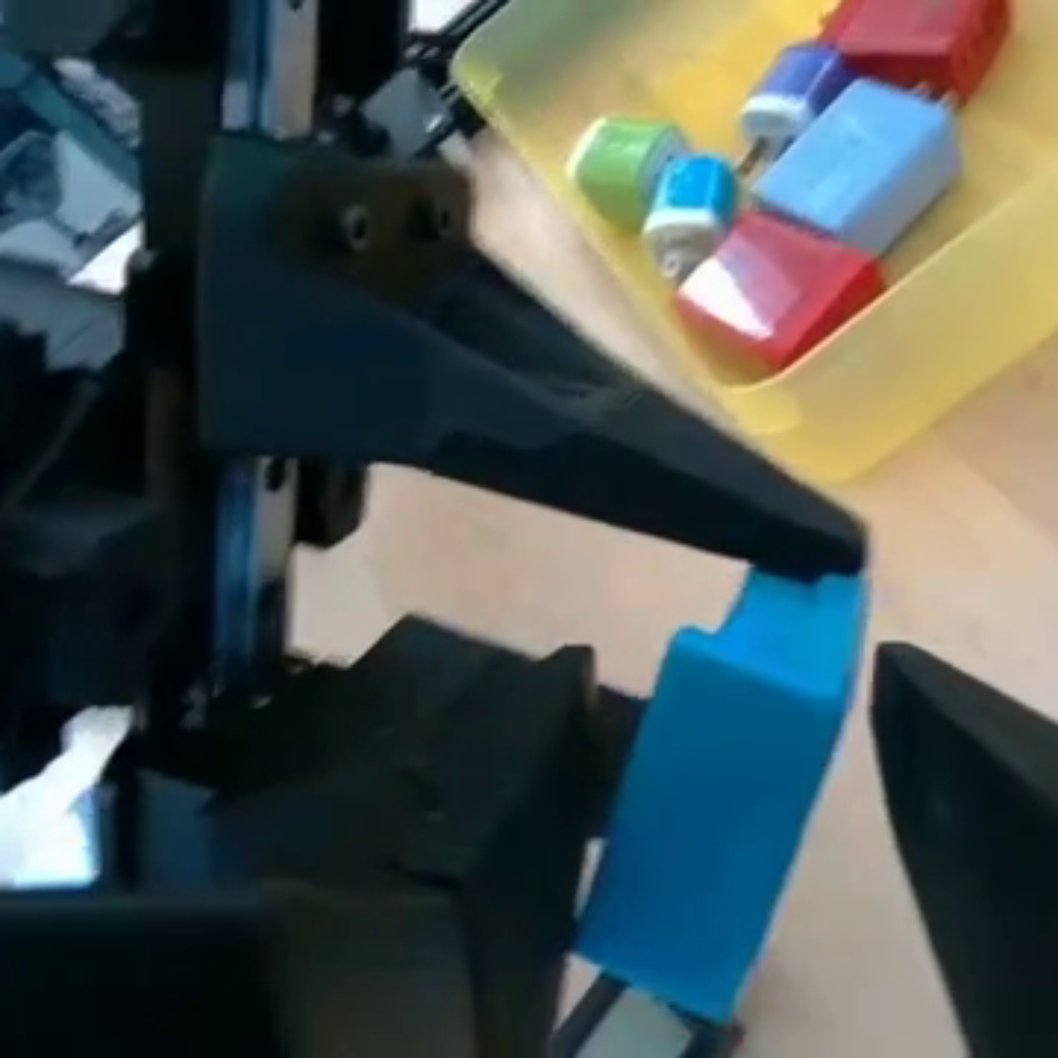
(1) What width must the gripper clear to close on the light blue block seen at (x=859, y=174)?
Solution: Approx. 57 mm
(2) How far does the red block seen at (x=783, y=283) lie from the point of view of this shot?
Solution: Approx. 301 mm
